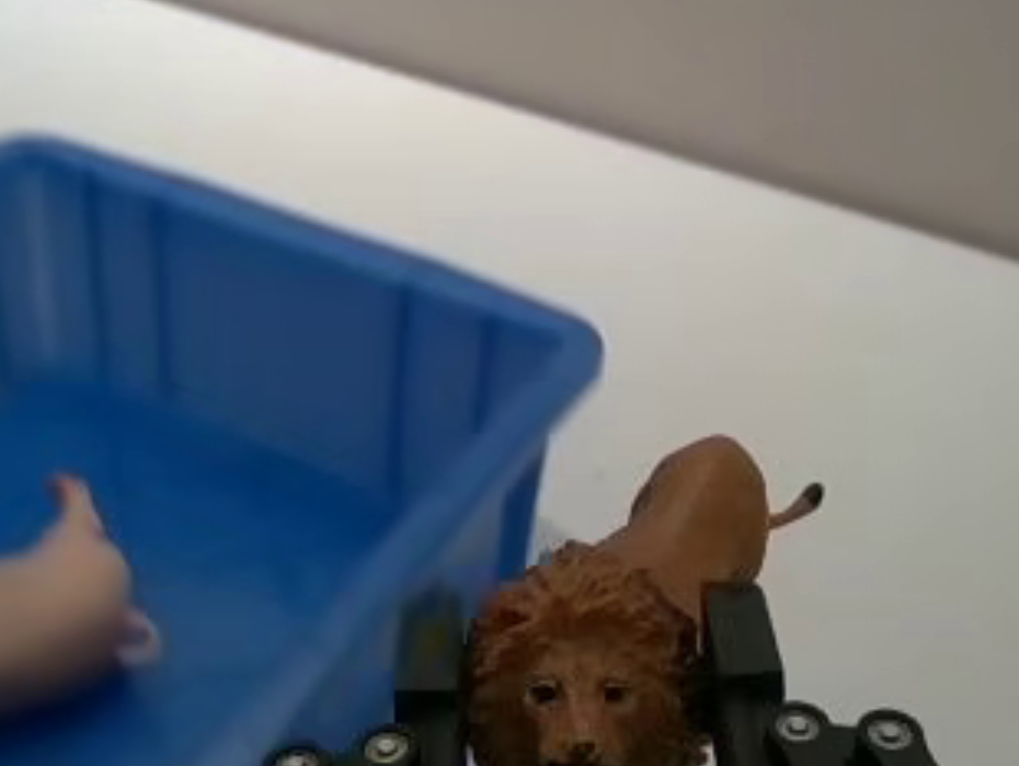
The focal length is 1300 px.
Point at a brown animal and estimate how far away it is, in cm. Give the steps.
Pixel: (606, 652)
Edges: (532, 565), (699, 713)
Apparent span = √((699 - 532)² + (713 - 565)²) = 223 px
Actual span ≈ 2.7 cm
Depth = focal length × actual span / apparent span = 1300 × 2.7 / 223 = 15.7 cm
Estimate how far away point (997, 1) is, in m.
0.486
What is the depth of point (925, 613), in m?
0.344
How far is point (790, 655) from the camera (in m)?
0.326
